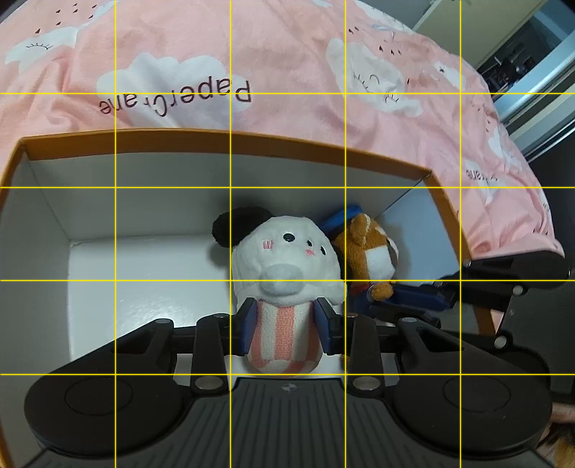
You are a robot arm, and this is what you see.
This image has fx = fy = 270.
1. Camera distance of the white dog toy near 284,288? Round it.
14 cm.
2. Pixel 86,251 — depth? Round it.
16 cm.
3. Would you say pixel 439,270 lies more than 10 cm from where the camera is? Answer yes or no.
Yes.
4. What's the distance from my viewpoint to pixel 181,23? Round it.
20 cm.
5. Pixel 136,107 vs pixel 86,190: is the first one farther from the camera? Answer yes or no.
Yes.
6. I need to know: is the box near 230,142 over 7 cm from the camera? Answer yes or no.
Yes.
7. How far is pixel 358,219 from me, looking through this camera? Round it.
21 cm.
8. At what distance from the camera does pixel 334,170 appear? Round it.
18 cm.
